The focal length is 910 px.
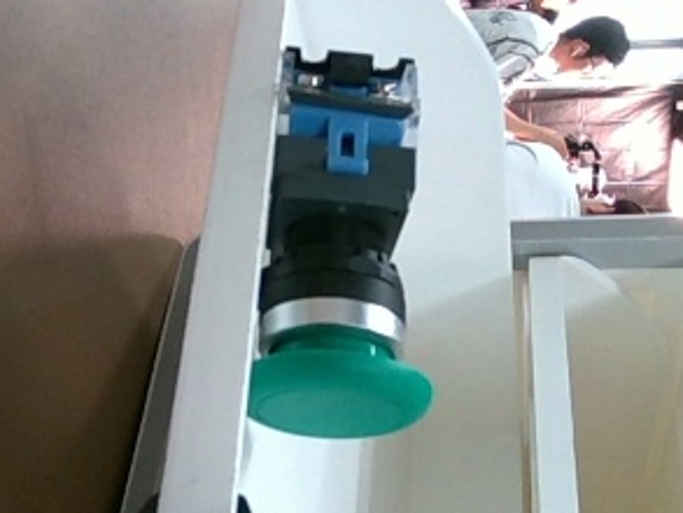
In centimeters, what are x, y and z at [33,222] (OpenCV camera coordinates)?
(-9.3, -1.0, 26.6)

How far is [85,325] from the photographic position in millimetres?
301

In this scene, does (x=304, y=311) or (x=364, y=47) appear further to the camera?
(x=364, y=47)

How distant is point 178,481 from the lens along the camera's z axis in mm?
147

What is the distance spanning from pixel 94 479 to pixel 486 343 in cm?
15.3

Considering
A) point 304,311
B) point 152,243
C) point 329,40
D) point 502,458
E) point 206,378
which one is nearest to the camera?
point 206,378

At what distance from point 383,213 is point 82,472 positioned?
0.548ft

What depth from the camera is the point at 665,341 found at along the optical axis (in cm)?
39.3

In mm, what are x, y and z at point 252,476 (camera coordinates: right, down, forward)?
(-27, 65, 270)

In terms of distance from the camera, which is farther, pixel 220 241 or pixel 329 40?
pixel 329 40

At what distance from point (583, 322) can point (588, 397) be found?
47mm

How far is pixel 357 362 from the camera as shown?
0.18m

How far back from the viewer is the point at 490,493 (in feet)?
1.08

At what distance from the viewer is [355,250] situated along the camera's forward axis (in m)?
0.19

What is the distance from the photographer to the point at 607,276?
37.6cm

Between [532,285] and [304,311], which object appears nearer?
[304,311]

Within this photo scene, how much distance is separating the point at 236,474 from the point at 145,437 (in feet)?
0.67

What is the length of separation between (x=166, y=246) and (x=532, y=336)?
15.0 cm

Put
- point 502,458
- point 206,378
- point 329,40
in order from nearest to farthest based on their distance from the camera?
point 206,378 < point 329,40 < point 502,458

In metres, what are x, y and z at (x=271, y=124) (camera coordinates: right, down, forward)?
(-0.015, -0.027, 0.185)

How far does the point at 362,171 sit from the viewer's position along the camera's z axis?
18.8cm

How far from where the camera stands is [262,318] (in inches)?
7.24

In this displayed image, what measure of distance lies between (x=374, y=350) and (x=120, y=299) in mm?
171
